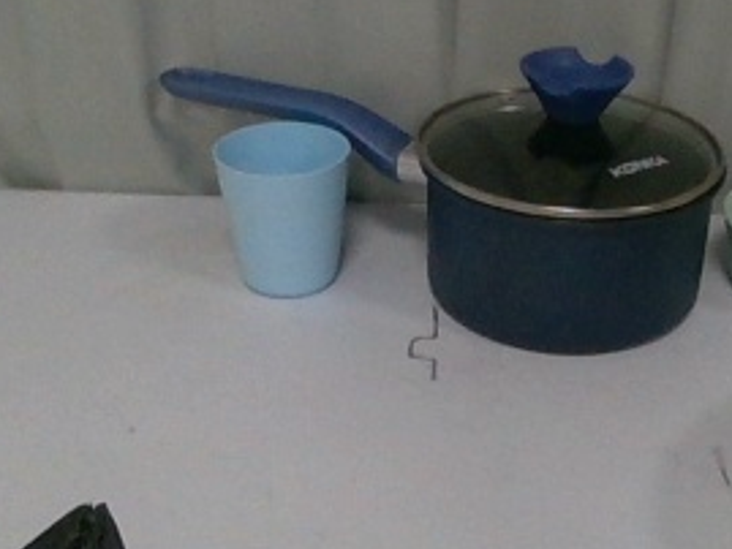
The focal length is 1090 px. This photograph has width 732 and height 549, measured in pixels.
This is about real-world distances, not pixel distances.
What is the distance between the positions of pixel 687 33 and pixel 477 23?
124 mm

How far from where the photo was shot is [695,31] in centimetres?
62.8

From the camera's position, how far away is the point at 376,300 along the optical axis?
0.628 metres

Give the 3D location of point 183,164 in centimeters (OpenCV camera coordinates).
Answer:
(-11.9, -7.2, 72.6)

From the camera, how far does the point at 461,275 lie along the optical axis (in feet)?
1.928

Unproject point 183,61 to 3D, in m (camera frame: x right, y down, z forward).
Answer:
(-0.111, -0.131, 0.679)

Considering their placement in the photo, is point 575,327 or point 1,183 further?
point 1,183

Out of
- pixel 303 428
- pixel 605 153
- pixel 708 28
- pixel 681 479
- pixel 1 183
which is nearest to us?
pixel 681 479

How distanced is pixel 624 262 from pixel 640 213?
0.029 metres

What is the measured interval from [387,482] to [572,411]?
4.14 inches

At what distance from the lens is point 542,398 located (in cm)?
54.2

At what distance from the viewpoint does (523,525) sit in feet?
1.516

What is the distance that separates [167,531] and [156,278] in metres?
0.218

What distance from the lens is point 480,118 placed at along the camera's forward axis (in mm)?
617

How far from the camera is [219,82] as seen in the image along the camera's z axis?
2.192 ft

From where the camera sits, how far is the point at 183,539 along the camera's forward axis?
46.2 centimetres

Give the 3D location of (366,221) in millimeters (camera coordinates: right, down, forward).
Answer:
(1, -35, 716)

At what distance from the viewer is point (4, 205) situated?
740 mm

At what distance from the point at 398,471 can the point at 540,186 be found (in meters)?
0.163

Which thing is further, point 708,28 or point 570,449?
point 708,28

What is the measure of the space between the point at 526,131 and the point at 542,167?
1.59 inches

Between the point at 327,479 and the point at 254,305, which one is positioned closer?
the point at 327,479

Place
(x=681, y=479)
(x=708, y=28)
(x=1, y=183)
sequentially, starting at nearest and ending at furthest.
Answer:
(x=681, y=479) < (x=708, y=28) < (x=1, y=183)
